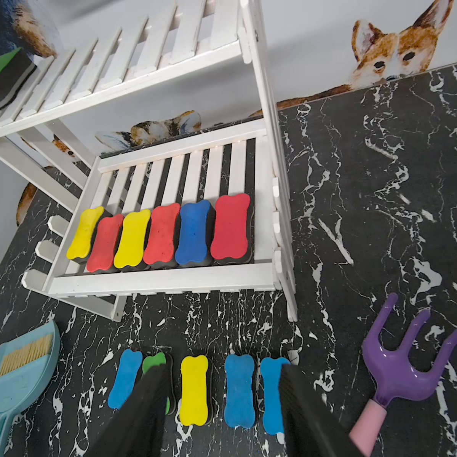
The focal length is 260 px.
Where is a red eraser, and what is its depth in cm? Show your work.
Position in the image: (109, 226)
Endpoints: (99, 271), (109, 217)
Span in pixels = √((109 - 99)² + (271 - 217)²) = 55 px
True span ≈ 6.6 cm
Distance = focal length × true span / span in pixels = 260 × 6.6 / 55 = 31.2 cm
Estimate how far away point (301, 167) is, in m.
0.45
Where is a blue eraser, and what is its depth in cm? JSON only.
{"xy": [238, 364], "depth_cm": 32.0}
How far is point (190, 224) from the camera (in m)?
0.28
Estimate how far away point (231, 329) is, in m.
0.36
